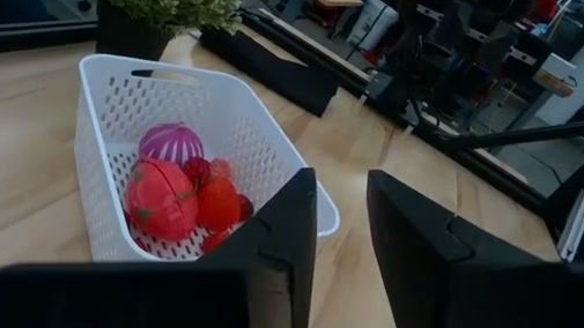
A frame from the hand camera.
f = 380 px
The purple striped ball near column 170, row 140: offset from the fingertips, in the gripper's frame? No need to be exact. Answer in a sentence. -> The gripper should go 124 mm to the left, 62 mm down and 189 mm forward.
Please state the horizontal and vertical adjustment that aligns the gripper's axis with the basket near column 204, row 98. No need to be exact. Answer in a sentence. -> It's 111 mm to the left and 43 mm down in the gripper's frame.
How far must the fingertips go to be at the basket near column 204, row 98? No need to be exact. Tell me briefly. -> 276 mm.
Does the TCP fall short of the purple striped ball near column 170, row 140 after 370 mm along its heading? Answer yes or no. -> no
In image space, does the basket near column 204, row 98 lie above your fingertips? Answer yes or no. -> Yes.
